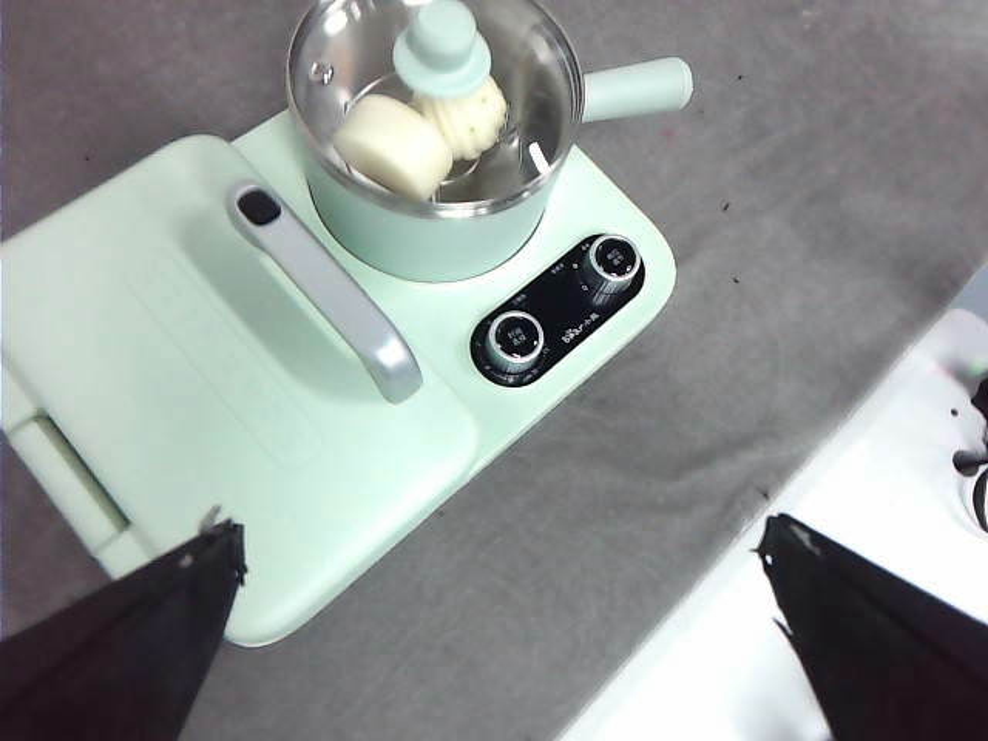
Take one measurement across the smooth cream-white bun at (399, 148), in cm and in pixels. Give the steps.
Real size ≈ 6.1 cm
Opposite edges: (344, 117), (446, 175)
Apparent size = √((446 - 344)² + (175 - 117)²) = 117 px
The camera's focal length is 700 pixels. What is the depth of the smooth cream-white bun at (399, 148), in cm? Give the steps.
Distance = focal length · real size / apparent size = 700 · 6.1 / 117 = 36.5 cm
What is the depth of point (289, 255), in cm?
35.3
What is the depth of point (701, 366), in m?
0.51
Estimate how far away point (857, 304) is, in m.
0.54
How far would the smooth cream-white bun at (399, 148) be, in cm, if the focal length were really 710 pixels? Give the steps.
Distance = focal length · real size / apparent size = 710 · 6.1 / 117 = 37.0 cm
